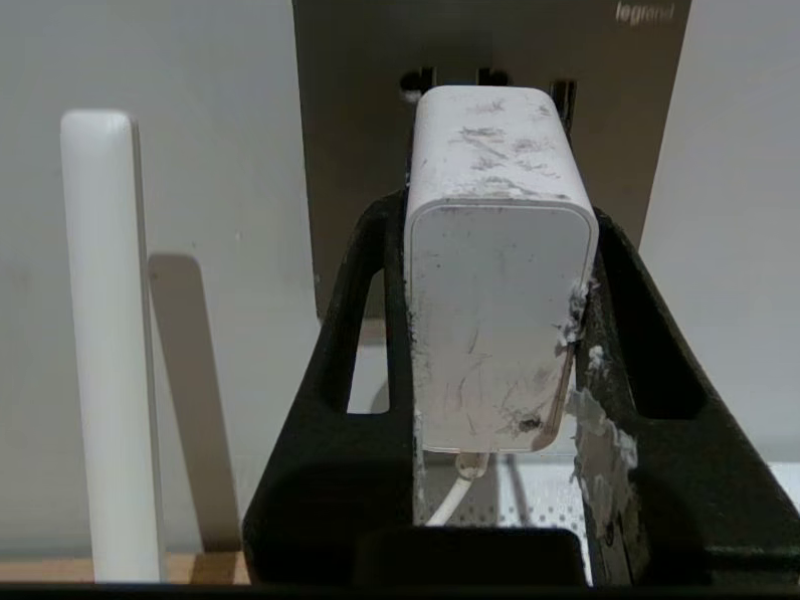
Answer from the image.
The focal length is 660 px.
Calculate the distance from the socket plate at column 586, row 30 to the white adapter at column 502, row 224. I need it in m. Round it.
0.06
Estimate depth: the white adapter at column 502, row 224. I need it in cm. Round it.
10
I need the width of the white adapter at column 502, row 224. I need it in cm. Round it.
3
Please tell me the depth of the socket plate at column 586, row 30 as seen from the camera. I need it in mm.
139
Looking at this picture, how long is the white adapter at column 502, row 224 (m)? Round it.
0.07
